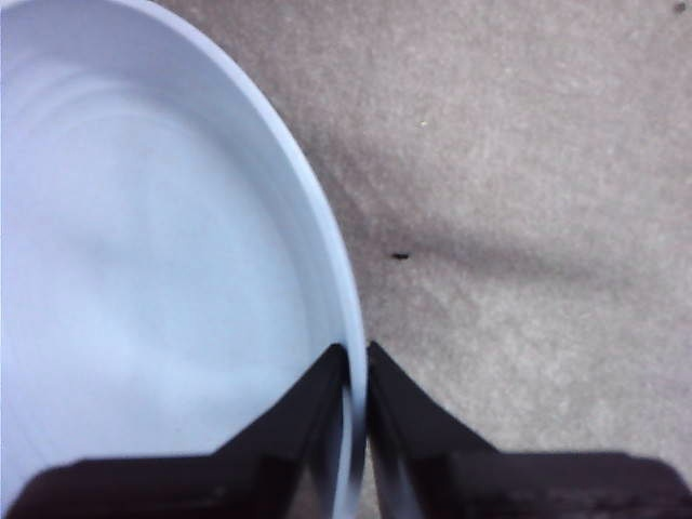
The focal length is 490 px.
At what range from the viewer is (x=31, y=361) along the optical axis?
17.2 cm

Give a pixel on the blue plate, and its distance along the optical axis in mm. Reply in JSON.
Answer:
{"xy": [142, 271], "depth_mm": 167}

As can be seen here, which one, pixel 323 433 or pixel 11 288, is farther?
pixel 11 288

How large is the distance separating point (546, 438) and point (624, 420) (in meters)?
0.024

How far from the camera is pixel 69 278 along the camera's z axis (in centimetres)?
17.1

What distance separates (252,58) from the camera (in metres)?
0.161

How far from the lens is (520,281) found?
0.154m

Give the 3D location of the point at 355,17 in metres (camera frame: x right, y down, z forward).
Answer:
(0.000, -0.075, 0.153)

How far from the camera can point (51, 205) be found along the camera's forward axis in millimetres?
167

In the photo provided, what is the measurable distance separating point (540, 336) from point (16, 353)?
17.7cm

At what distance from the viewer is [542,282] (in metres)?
0.153

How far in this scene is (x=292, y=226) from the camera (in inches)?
5.64

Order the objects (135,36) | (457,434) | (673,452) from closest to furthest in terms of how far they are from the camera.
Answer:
(457,434), (135,36), (673,452)

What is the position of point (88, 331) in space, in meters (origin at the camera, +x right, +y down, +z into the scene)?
(-0.093, 0.025, 0.172)

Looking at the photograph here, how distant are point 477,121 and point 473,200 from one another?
0.024 meters

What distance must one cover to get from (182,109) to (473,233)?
9.6 cm

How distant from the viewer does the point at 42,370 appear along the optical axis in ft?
0.565

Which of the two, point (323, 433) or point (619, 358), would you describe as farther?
point (619, 358)
